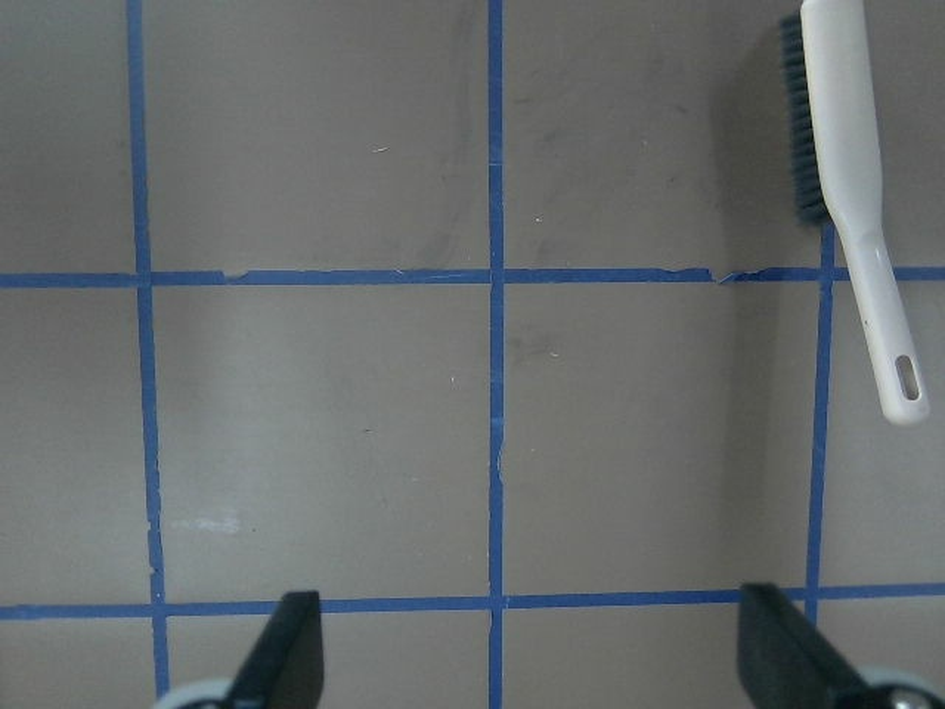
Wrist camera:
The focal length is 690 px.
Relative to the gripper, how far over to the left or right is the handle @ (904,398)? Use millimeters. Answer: 244 millimetres to the right.
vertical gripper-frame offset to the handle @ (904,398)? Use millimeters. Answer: 7 millimetres up.
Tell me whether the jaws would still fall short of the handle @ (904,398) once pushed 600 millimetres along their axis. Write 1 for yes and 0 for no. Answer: 0
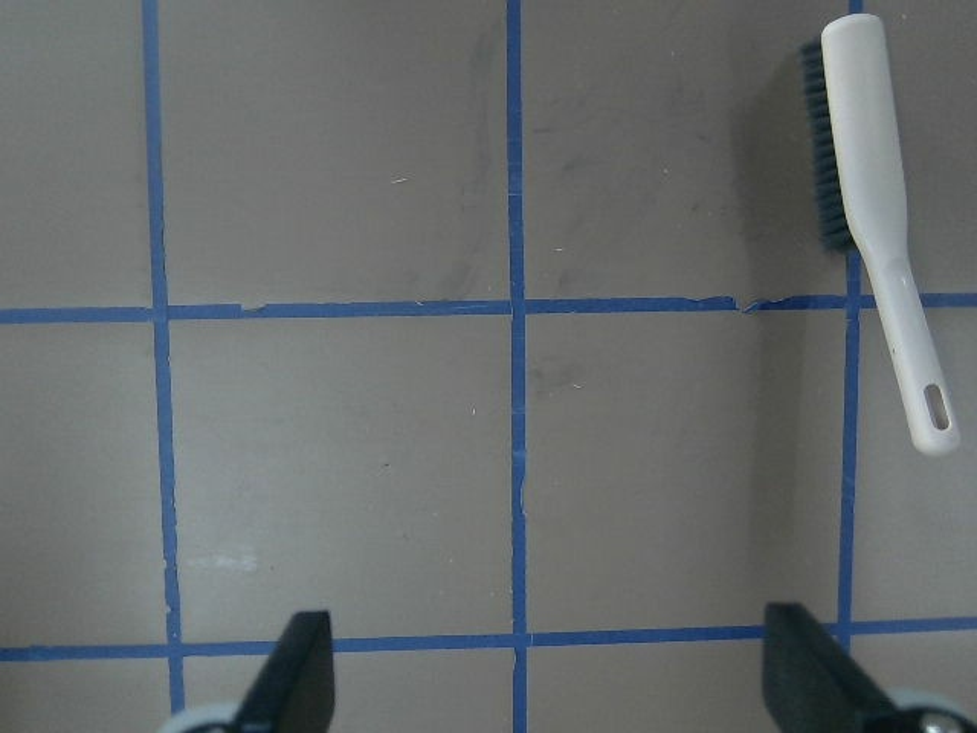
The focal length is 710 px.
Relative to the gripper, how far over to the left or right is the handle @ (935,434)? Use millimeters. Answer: 248 millimetres to the right.
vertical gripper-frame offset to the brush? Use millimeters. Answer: 143 millimetres up.
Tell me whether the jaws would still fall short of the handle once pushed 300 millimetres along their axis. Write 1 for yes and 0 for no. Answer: 0
